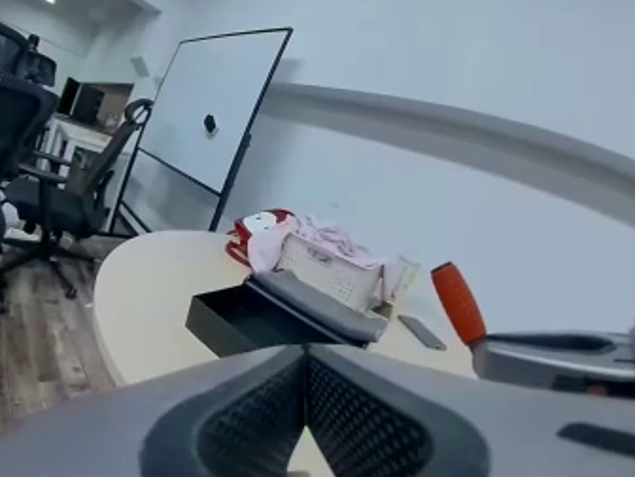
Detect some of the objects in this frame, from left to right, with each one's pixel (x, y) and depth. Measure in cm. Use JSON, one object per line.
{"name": "whiteboard", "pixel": [210, 91], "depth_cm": 153.9}
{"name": "black open box", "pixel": [242, 318], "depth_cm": 48.0}
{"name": "red and white plush toy", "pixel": [267, 229], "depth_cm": 76.8}

